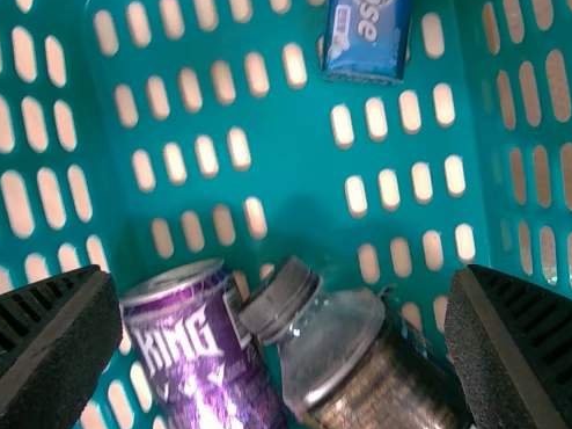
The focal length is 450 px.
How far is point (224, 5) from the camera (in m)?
0.230
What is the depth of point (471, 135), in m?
0.238
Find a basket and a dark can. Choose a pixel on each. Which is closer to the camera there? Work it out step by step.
Basket: at (146, 123), depth ≈ 24.1 cm
Dark can: at (207, 376), depth ≈ 20.6 cm
Depths: 20.6 < 24.1
Answer: dark can
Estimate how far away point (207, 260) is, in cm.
24.8
